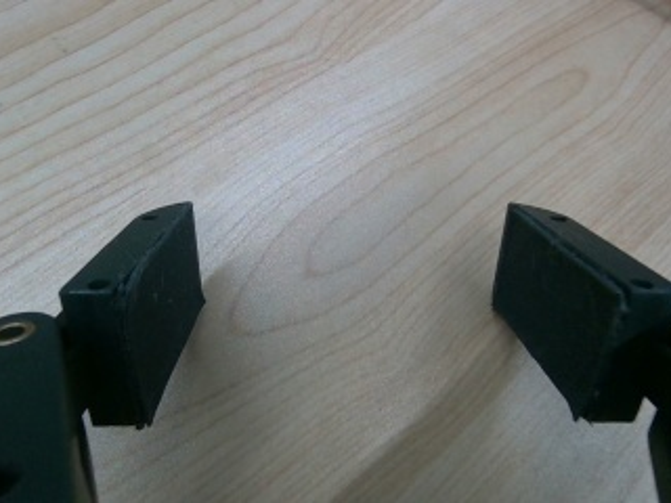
Input: what depth is the surface at x=99, y=340 at
Output: 2.5 in
Input: How do the surface at x=126, y=59 and the surface at x=510, y=409 compare, which is closer to the camera?
Output: the surface at x=510, y=409
Input: Is the surface at x=344, y=206 located more distant from the camera compared to the surface at x=577, y=55?
Output: no
Input: Please estimate how far the surface at x=99, y=340 lies from the surface at x=577, y=55.
Output: 6.0 in
Input: distance camera the surface at x=13, y=147
Output: 4.6 in
Input: Could you work out the distance between the surface at x=340, y=260 and the surface at x=344, y=206?
Output: 0.6 in
